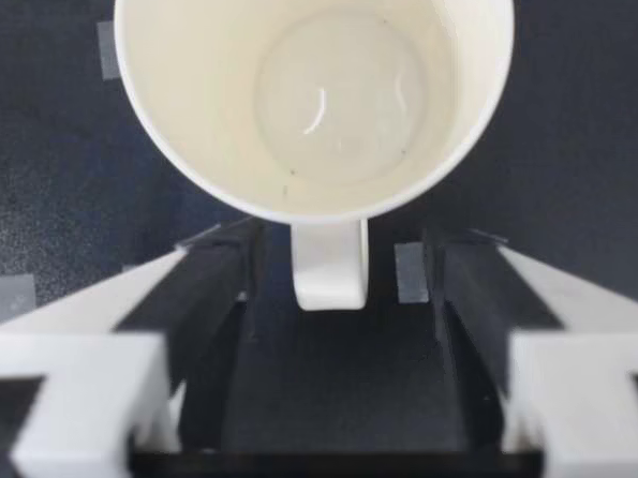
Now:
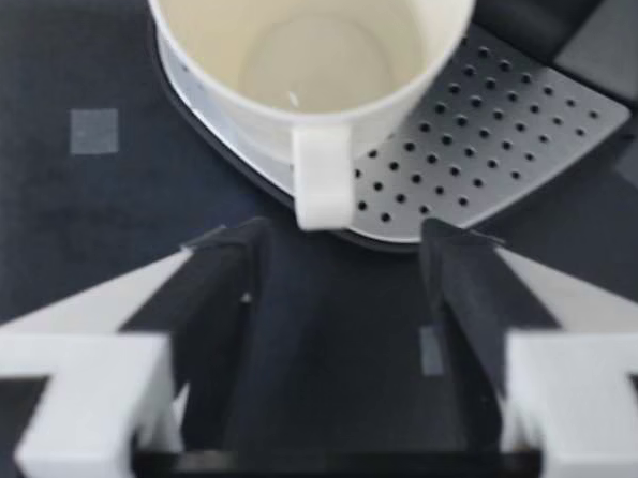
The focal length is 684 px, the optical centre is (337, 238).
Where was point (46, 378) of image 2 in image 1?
on the gripper
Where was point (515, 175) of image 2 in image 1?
out of view
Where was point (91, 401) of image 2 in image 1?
on the gripper
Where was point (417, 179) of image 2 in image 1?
out of view
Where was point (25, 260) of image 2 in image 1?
out of view
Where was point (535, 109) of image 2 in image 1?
out of view
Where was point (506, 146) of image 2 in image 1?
out of view
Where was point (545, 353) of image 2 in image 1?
on the gripper
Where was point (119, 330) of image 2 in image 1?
on the gripper
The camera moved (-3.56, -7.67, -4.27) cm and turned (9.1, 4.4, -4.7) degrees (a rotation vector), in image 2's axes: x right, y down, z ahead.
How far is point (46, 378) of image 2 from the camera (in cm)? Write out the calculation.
Match in image 1: it moves with the camera, so can't triangulate
Estimated depth: about 6.4 cm
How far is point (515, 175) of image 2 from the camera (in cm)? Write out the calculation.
Match in image 1: out of view, so can't triangulate
Estimated depth: about 24.8 cm
